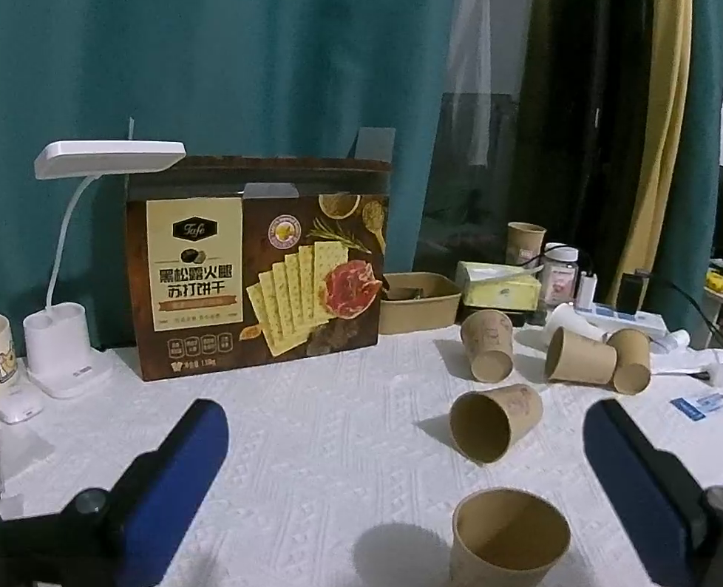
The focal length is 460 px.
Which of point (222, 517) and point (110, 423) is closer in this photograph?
point (222, 517)

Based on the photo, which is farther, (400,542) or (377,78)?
(377,78)

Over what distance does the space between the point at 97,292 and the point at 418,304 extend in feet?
1.543

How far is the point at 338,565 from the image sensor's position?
294mm

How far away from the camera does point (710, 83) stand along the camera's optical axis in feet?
2.838

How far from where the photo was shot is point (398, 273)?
0.772m

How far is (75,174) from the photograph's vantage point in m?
0.322

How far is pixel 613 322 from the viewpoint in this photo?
2.283 feet

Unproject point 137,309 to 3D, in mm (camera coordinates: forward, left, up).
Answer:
(471, 255, -20)

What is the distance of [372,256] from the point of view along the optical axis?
1.965 ft

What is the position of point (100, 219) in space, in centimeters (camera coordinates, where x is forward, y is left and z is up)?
(52.3, 34.7, 9.3)

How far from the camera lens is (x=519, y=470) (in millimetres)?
402

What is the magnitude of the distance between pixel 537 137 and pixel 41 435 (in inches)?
57.07

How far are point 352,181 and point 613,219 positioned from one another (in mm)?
950

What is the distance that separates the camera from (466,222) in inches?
62.09

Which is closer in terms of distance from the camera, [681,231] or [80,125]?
[80,125]

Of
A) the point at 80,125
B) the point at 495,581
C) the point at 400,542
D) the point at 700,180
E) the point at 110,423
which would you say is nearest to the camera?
the point at 495,581

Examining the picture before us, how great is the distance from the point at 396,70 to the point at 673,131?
2.809 feet

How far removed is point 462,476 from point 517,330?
371 millimetres

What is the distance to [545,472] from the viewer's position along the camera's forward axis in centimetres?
39.7

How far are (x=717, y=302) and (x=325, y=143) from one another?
1.201 meters

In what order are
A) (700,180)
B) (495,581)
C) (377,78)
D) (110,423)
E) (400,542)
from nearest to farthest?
(495,581)
(400,542)
(110,423)
(377,78)
(700,180)

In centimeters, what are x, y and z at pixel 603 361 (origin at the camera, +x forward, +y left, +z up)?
(52.7, -31.2, -9.1)
